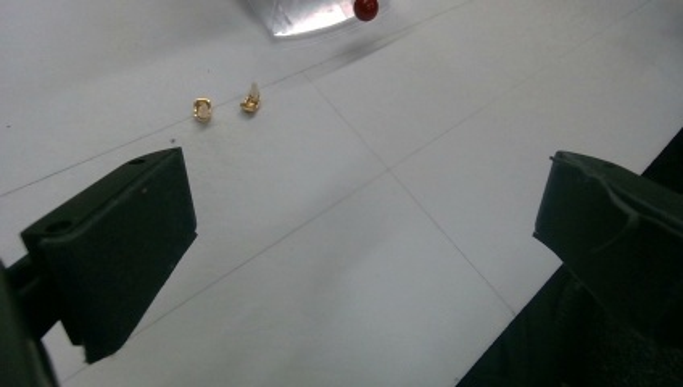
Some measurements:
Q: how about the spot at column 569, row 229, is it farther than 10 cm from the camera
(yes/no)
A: no
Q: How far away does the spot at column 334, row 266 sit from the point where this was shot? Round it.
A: The camera sees the spot at column 334, row 266 at a depth of 18 cm.
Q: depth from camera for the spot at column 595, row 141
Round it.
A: The distance from the camera to the spot at column 595, row 141 is 26 cm.
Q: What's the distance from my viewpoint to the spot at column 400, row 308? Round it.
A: In camera coordinates, the spot at column 400, row 308 has a depth of 18 cm.
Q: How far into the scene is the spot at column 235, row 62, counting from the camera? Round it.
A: The z-distance from the camera to the spot at column 235, row 62 is 23 cm.
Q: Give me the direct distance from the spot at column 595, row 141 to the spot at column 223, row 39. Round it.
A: The real-world distance between the spot at column 595, row 141 and the spot at column 223, row 39 is approximately 28 cm.
